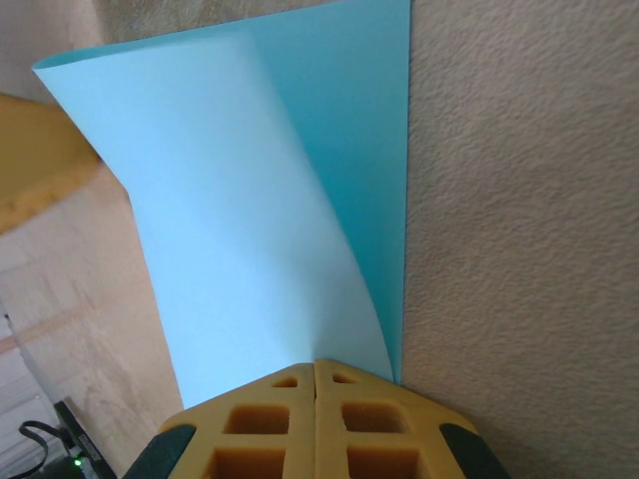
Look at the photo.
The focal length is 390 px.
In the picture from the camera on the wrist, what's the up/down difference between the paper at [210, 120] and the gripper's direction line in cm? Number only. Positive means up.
5.7
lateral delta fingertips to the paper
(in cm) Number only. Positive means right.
-2.4
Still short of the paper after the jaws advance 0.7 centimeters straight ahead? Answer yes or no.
Yes
